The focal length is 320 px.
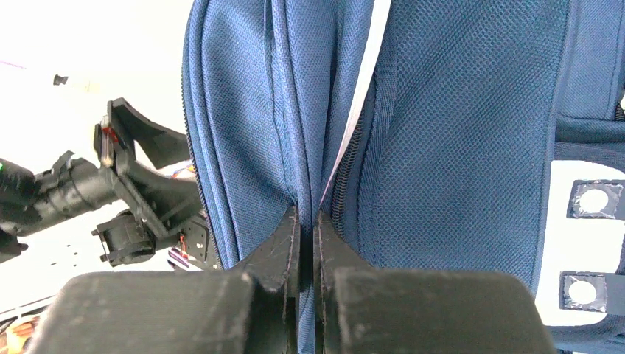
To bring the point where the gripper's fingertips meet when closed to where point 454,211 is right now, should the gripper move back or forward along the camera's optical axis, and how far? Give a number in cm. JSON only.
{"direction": "forward", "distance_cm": 3.0}

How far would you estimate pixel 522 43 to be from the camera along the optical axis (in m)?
0.16

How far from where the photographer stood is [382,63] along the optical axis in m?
0.15

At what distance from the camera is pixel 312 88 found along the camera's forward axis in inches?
4.67

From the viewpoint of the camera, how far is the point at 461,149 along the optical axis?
0.17 m

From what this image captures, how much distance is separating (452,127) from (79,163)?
0.34 meters

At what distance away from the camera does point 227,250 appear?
0.456 ft

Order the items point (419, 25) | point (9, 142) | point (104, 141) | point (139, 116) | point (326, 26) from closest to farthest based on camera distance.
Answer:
point (326, 26) → point (419, 25) → point (104, 141) → point (139, 116) → point (9, 142)

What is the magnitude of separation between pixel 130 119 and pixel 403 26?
0.33 metres

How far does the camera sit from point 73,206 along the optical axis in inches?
12.46

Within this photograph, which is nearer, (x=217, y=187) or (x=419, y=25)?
(x=217, y=187)

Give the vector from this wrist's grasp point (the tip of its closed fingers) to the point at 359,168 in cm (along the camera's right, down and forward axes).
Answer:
(2.5, -2.2, 0.7)

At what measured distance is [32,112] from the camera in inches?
25.66

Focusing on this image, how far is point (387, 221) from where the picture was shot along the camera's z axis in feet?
0.57

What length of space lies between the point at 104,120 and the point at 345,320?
357 mm

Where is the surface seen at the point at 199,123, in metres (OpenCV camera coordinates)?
(-0.046, -0.022, 0.128)

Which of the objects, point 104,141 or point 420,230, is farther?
point 104,141

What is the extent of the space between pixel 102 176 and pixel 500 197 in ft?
1.10

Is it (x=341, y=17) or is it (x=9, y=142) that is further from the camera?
(x=9, y=142)

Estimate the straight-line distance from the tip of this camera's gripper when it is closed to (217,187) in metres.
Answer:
0.04

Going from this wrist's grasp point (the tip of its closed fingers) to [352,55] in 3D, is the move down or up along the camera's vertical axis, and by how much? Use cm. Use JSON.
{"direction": "up", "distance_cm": 6.6}

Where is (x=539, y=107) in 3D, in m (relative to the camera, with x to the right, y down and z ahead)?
(0.123, -0.039, 0.172)

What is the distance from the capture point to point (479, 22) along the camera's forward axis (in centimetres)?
15.8

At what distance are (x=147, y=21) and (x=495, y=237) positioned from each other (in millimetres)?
743

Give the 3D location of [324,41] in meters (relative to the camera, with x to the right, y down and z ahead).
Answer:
(0.004, -0.053, 0.123)

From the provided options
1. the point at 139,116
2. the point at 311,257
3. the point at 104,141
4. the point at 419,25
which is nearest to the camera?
the point at 311,257

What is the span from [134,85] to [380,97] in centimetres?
72.5
